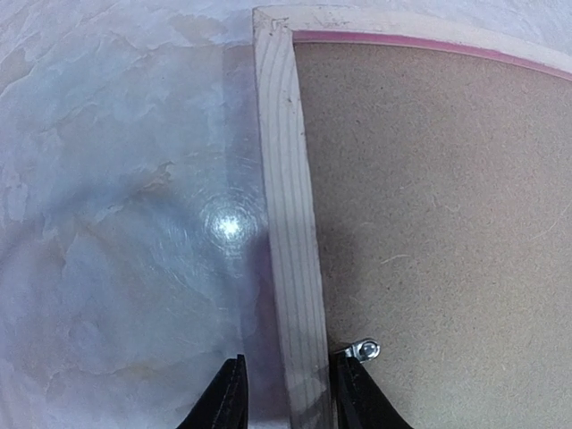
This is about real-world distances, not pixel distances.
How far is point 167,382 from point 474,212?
14.0 cm

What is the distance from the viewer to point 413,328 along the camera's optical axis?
109mm

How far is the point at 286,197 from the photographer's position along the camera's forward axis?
109 millimetres

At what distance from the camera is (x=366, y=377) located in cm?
7.6

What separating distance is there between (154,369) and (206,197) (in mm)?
69

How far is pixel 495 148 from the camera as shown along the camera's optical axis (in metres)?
0.120

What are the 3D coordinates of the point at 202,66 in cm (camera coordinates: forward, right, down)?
(11.8, -3.5, -6.2)

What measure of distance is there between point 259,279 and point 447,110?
106 mm

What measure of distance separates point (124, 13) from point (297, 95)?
100mm

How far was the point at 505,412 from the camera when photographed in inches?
4.16

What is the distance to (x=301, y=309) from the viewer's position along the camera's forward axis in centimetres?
10.4

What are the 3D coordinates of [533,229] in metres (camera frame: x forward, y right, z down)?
(0.117, 0.115, 0.007)

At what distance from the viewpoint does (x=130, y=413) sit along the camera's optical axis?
0.323 feet

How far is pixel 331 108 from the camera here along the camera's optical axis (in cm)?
11.8
